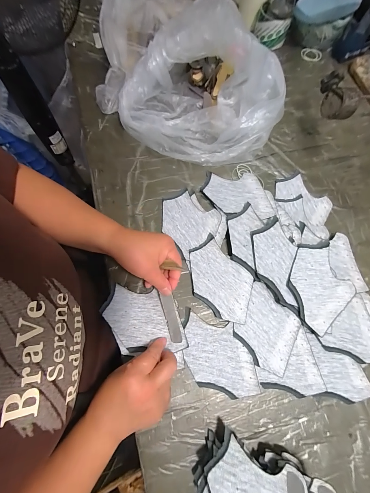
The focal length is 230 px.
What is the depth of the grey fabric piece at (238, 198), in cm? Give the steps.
Endpoints: (202, 191), (274, 205)
Real size ≈ 13.8 cm
Size in pixels = sqrt((274 - 202)^2 + (205 - 191)^2) = 73 px
Distance from the camera = focal length * real size / size in pixels = 230 * 13.8 / 73 = 43.5 cm
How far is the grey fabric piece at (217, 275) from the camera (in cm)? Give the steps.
Endpoints: (189, 255), (247, 310)
Real size ≈ 13.1 cm
Size in pixels = sqrt((247 - 189)^2 + (310 - 255)^2) = 80 px
Distance from the camera = focal length * real size / size in pixels = 230 * 13.1 / 80 = 37.7 cm
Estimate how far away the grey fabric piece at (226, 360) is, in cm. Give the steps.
Endpoints: (191, 313), (258, 393)
Real size ≈ 15.7 cm
Size in pixels = sqrt((258 - 191)^2 + (393 - 313)^2) = 104 px
Distance from the camera = focal length * real size / size in pixels = 230 * 15.7 / 104 = 34.7 cm
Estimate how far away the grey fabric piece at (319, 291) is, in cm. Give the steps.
Endpoints: (297, 251), (339, 313)
Real size ≈ 12.3 cm
Size in pixels = sqrt((339 - 297)^2 + (313 - 251)^2) = 75 px
Distance from the camera = focal length * real size / size in pixels = 230 * 12.3 / 75 = 37.7 cm
